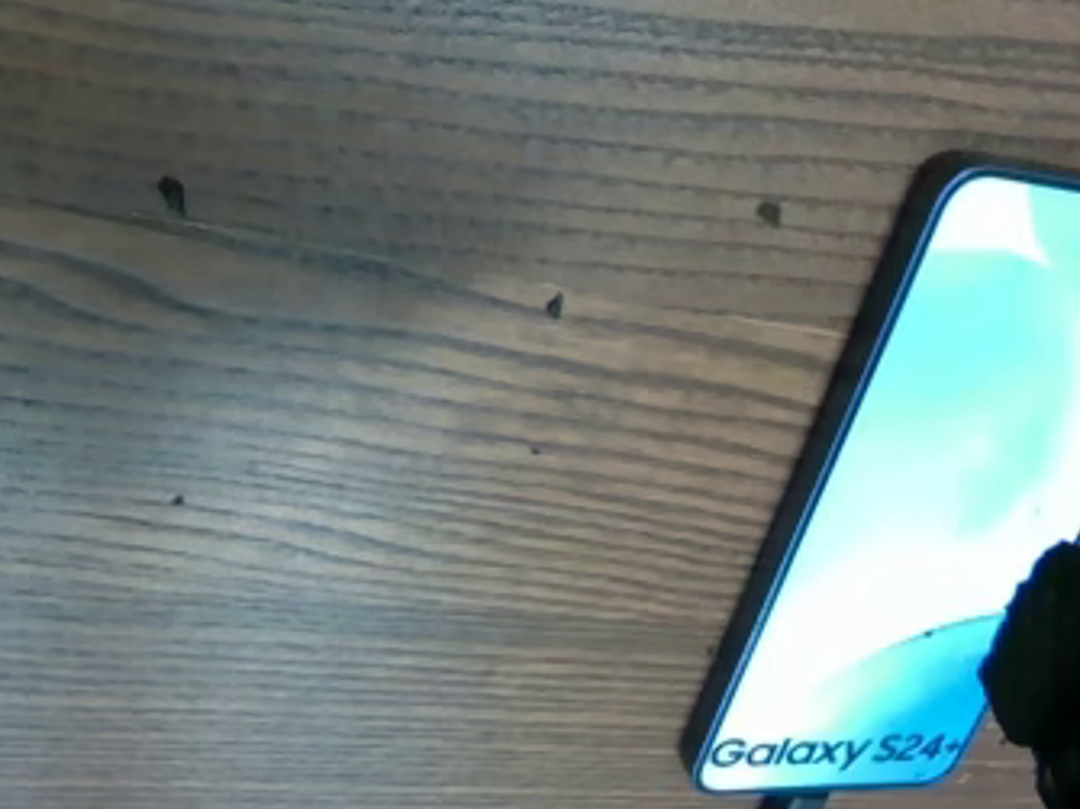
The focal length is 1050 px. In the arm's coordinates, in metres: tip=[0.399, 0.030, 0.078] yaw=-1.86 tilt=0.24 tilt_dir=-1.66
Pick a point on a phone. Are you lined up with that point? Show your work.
Phone: pixel (1055, 269)
Spot straight below the gripper: (316, 252)
Error right in the image ≈ 0.140 m
Error up in the image ≈ -0.012 m
Image right, in the arm's axes = (cos(yaw), sin(yaw)) = (cos(-1.86), sin(-1.86)) = (-0.285, -0.958)
Image up, in the arm's axes = (-sin(yaw), cos(yaw)) = (0.958, -0.285)
Move = error right × image right + error up × image up = 0.140 × (-0.285, -0.958) + (-0.012) × (0.958, -0.285) = (-0.051, -0.131) m
Goal = tip + move = (0.399, 0.030) + (-0.051, -0.131) = (0.348, -0.101) m
Length of the move = √((-0.051)² + (-0.131)²) = 0.141 m
Lined up (within 0.02 m)? 0.141 ≥ 0.02, so no
